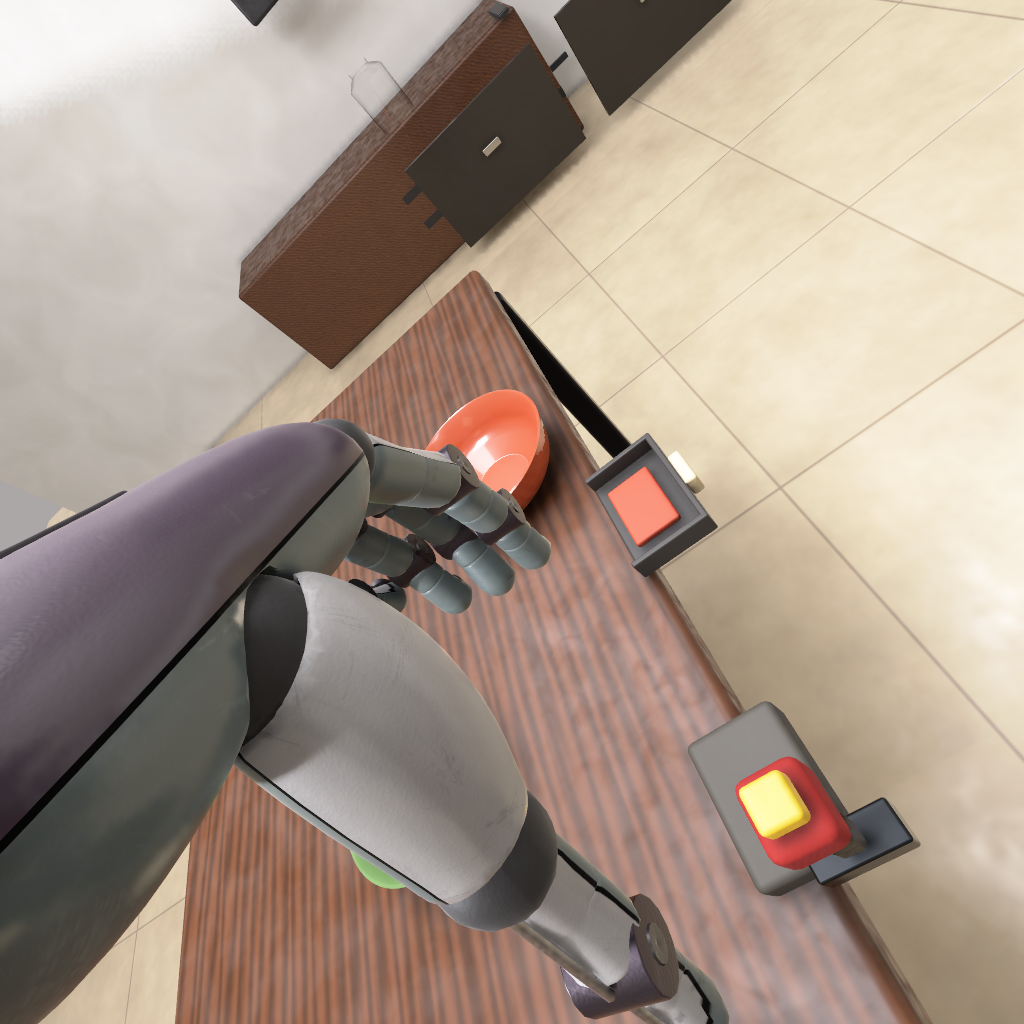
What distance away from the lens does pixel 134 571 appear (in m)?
0.07

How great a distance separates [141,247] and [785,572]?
316.6 cm

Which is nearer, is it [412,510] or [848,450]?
[412,510]

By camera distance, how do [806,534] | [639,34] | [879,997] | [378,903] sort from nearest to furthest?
[879,997] < [378,903] < [806,534] < [639,34]

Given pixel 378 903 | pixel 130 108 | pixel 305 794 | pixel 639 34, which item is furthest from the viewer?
pixel 130 108

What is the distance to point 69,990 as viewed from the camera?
59 mm

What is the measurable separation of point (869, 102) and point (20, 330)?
144.06 inches

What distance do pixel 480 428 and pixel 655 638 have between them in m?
0.36

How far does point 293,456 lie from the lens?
0.10 meters

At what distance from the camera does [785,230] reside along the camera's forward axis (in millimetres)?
1760

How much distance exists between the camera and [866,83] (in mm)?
1839

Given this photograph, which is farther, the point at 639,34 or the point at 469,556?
the point at 639,34

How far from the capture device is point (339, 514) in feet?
0.34

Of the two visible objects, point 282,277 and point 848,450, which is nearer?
point 848,450

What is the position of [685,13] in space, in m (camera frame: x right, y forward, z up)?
(0.658, 2.376, 1.891)

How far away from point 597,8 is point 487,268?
98.6 cm

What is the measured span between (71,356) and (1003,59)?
3.87 metres

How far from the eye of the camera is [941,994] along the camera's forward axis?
34.99 inches

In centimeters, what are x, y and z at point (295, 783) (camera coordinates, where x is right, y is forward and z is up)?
(-2.8, 8.0, -3.5)

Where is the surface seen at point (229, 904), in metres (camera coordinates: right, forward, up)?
(-0.318, 0.705, -0.442)

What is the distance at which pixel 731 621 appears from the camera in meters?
1.33

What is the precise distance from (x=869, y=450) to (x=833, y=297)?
470mm

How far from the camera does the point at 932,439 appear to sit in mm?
1253
